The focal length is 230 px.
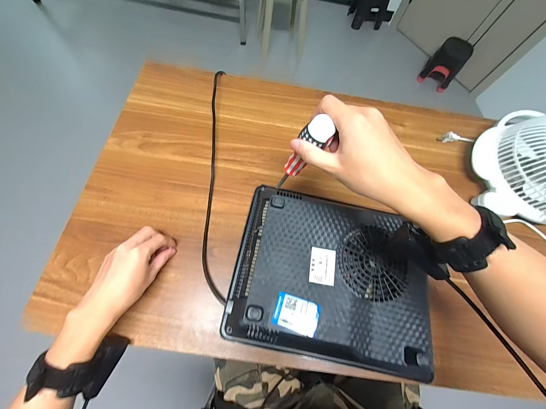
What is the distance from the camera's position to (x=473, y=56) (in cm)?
178.1

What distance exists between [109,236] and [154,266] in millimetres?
123

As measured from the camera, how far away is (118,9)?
4.836 ft

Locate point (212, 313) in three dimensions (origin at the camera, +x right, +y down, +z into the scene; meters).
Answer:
(-0.102, 0.183, 0.390)

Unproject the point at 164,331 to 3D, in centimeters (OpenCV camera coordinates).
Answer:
(-17.4, 20.5, 37.4)

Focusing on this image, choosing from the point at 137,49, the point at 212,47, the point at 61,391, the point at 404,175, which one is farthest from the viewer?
the point at 212,47

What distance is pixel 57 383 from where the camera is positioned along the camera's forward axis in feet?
0.864

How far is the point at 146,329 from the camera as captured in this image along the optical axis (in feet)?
1.221

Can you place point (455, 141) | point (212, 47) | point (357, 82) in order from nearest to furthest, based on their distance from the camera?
point (455, 141)
point (212, 47)
point (357, 82)

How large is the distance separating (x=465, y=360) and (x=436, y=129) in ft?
1.656

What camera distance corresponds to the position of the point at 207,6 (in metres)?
1.684

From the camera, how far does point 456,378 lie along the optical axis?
15.29 inches

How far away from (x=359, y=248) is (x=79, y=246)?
488 millimetres

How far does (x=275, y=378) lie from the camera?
0.497 m

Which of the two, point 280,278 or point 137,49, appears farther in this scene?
point 137,49

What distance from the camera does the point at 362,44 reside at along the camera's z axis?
2.074 metres

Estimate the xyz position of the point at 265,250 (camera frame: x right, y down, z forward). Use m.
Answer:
(-0.013, 0.075, 0.378)

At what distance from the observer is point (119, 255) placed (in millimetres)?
332

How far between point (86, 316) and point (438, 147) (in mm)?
748

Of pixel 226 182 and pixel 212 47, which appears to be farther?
pixel 212 47

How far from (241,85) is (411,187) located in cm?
50.9

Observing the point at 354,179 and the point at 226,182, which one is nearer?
the point at 354,179

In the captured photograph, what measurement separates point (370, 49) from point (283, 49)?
79.5 centimetres
